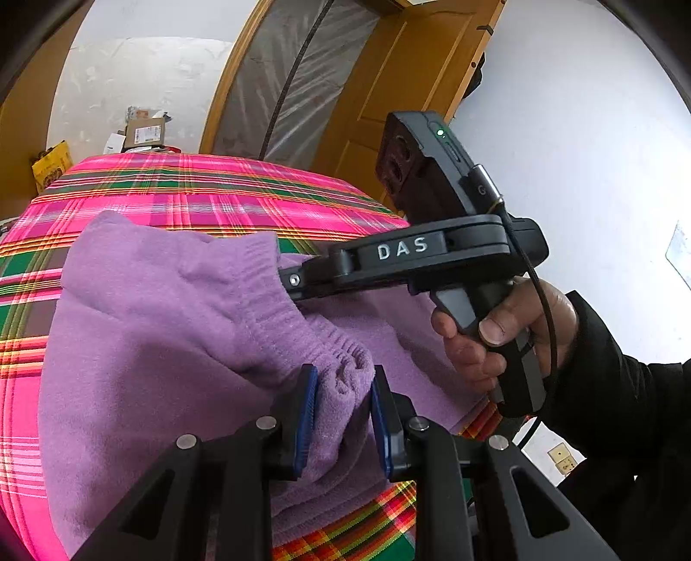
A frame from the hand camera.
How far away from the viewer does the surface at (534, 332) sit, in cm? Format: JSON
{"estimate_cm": 13.4}
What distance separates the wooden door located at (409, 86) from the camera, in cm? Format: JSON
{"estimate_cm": 91.5}
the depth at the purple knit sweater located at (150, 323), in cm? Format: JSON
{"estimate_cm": 12.3}
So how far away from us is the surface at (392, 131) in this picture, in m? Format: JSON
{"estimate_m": 0.137}
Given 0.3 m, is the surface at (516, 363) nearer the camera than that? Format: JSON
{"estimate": true}
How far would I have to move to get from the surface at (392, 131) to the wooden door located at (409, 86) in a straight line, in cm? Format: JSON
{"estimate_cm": 123.7}
